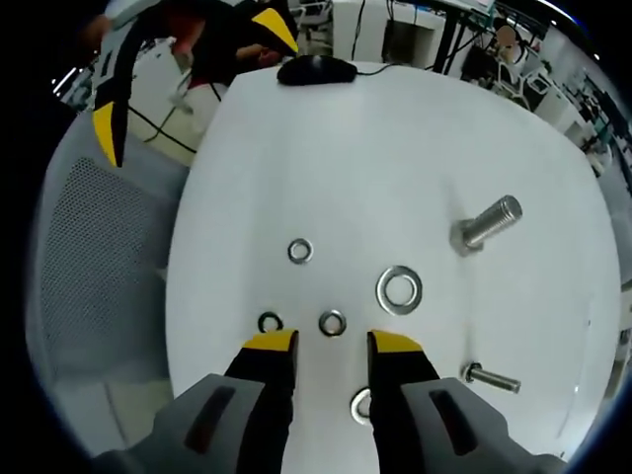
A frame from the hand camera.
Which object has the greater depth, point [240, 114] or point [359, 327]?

point [240, 114]

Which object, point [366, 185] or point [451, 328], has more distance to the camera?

point [366, 185]

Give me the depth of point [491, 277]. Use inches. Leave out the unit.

5.3

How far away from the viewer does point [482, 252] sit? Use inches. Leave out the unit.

5.6

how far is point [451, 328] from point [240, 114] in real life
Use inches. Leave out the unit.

12.2

